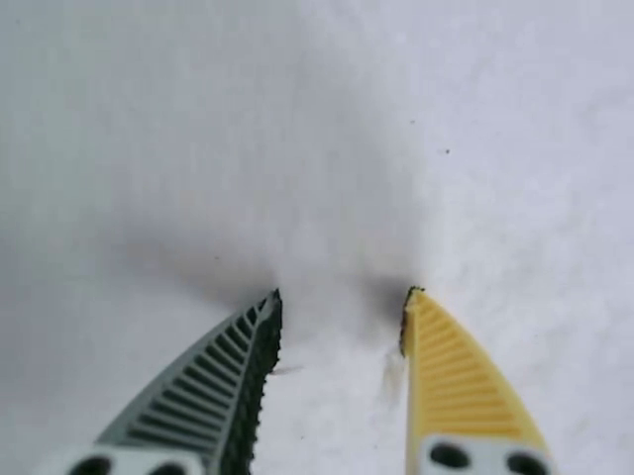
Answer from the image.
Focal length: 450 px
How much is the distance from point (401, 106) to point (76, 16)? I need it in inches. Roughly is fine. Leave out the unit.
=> 4
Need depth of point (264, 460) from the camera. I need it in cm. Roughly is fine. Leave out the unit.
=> 15
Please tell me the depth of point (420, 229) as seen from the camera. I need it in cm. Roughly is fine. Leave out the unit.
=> 14
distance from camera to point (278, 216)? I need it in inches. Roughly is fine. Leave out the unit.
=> 5
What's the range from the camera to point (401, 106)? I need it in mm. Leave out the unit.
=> 128
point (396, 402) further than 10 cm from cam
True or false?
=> true
